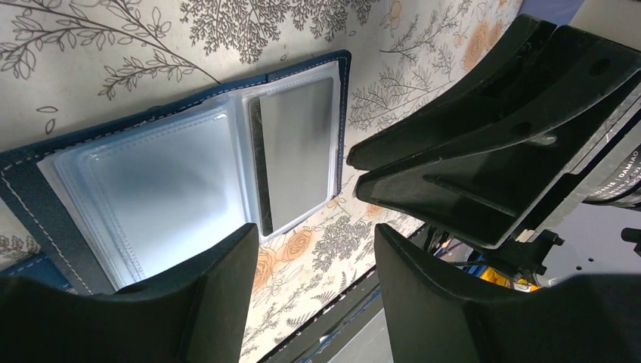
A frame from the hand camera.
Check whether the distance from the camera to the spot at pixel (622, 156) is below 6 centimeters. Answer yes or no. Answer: No
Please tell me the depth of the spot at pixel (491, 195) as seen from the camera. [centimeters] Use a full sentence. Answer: Along the camera's viewing axis, the spot at pixel (491, 195) is 16.1 centimeters out.
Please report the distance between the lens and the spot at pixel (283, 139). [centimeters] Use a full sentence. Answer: From the viewpoint of this photo, the spot at pixel (283, 139) is 16.8 centimeters away.
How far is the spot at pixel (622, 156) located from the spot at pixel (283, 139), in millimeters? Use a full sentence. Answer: A straight line from the spot at pixel (622, 156) to the spot at pixel (283, 139) would be 153 millimeters long.
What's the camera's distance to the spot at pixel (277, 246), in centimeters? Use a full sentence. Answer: Seen from the camera, the spot at pixel (277, 246) lies at a depth of 22.4 centimeters.
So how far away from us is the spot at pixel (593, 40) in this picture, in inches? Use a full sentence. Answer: The z-distance from the camera to the spot at pixel (593, 40) is 5.5 inches.
